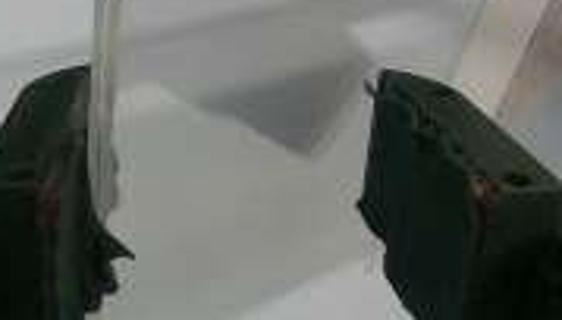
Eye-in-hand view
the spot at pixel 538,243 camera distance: 8.1 cm
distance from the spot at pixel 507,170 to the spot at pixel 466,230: 0.8 cm
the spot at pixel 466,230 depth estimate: 8.2 cm
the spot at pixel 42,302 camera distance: 7.6 cm
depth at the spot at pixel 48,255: 7.5 cm
